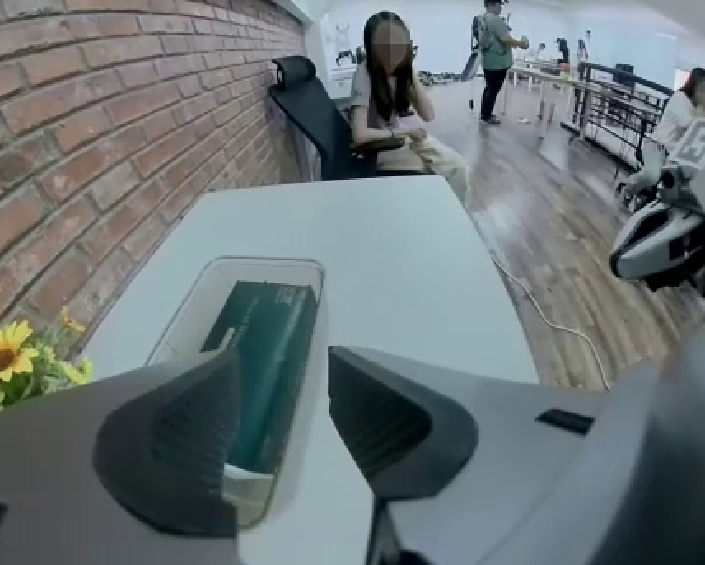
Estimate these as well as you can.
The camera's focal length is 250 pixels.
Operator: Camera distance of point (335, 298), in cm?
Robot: The camera is 33.2 centimetres from point (335, 298).
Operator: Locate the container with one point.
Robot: (256, 269)
